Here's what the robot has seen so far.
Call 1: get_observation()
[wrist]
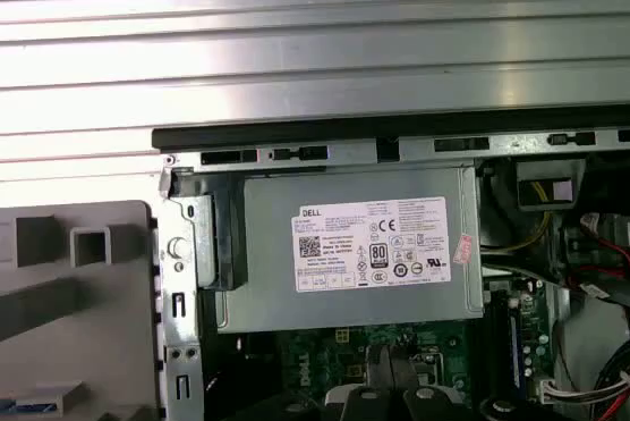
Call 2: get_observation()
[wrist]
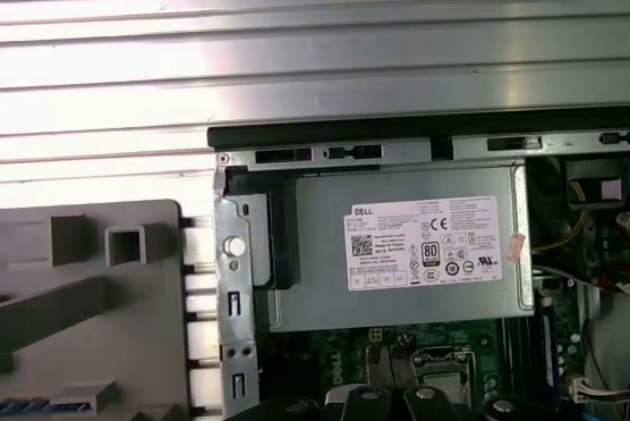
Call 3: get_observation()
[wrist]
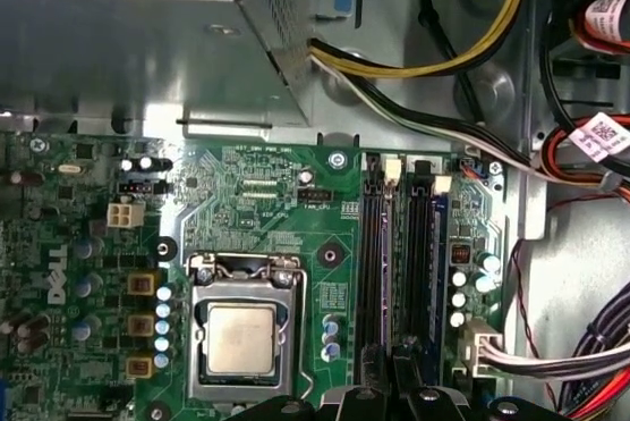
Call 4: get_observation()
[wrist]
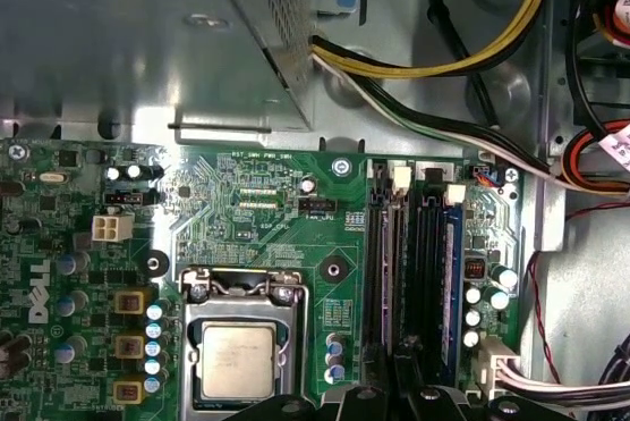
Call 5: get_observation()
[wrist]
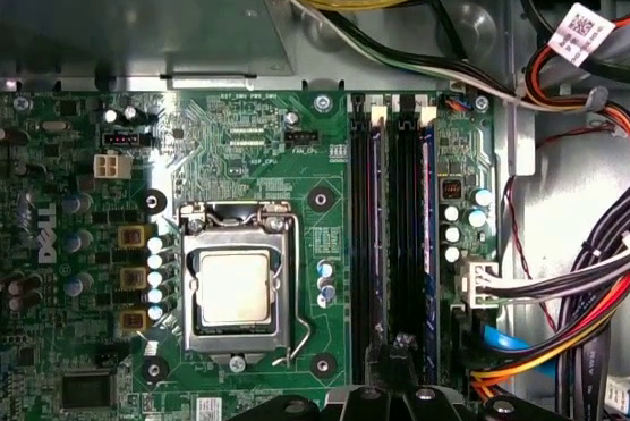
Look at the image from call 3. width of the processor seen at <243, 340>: 3.0 cm
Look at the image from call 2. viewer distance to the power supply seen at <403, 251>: 22.4 cm
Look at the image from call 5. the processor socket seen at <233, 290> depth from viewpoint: 19.6 cm
